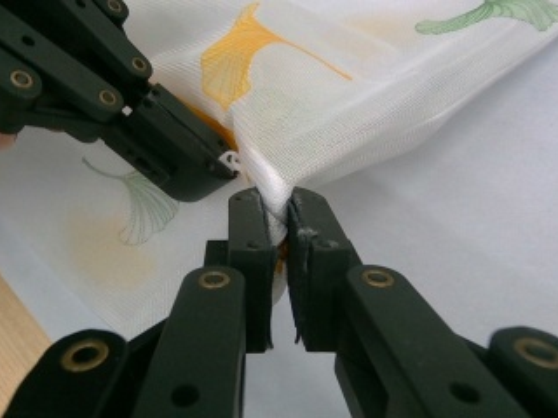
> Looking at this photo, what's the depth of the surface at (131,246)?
Judging by eye, the surface at (131,246) is 17.0 cm from the camera.
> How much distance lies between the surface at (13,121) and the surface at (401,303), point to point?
In the real scene, the surface at (13,121) and the surface at (401,303) are separated by 10.5 cm, point to point.
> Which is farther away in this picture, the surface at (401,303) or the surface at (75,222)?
Between the surface at (401,303) and the surface at (75,222), the object deeper in the scene is the surface at (75,222).
